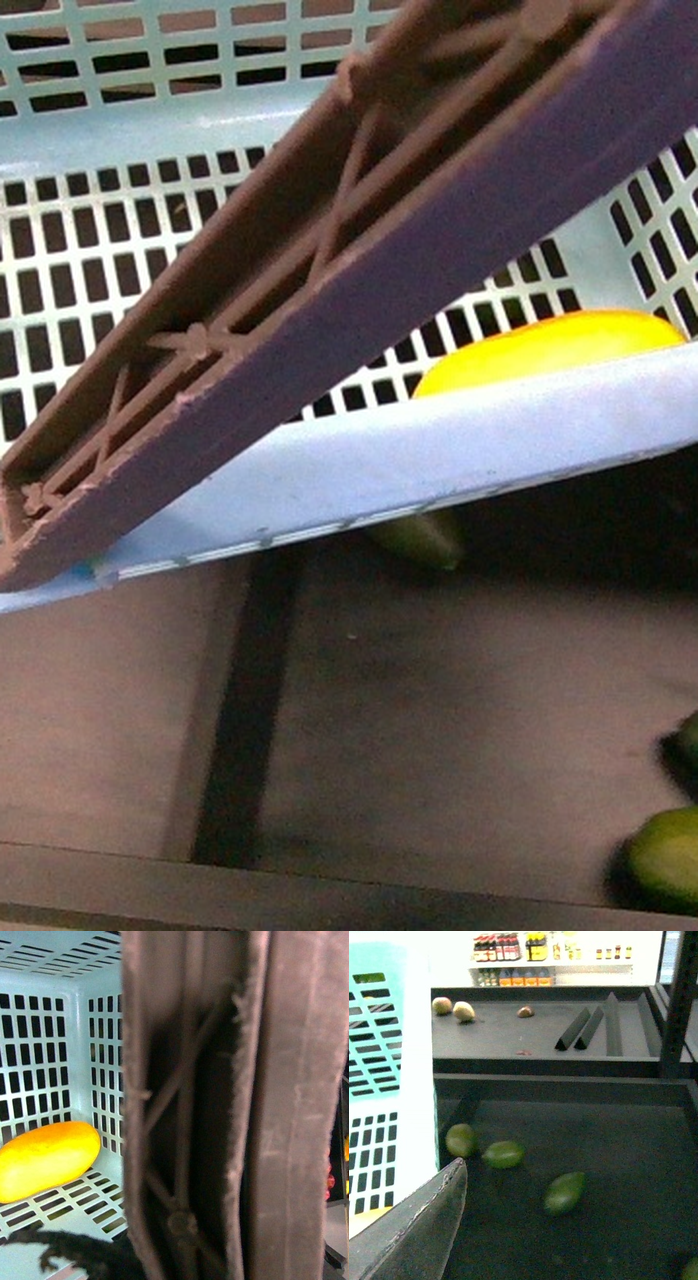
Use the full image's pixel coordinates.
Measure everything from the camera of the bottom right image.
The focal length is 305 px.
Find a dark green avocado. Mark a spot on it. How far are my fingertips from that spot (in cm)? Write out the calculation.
Where the fingertips would meet: at (589, 1171), depth: about 10.0 cm
Dark green avocado: at (564, 1192), depth: about 54.8 cm
Forward = object depth - fingertip depth = 54.8 - 10.0 = 44.8 cm
Right of the fingertips: about -1.0 cm
Down from the fingertips: about 13.9 cm
Distance = sqrt(forward^2 + right^2 + down^2) = sqrt(44.8^2 + (-1.0)^2 + 13.9^2) = 46.9 cm
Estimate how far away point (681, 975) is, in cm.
64.6
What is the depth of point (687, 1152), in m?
0.690
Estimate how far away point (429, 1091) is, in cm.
19.3
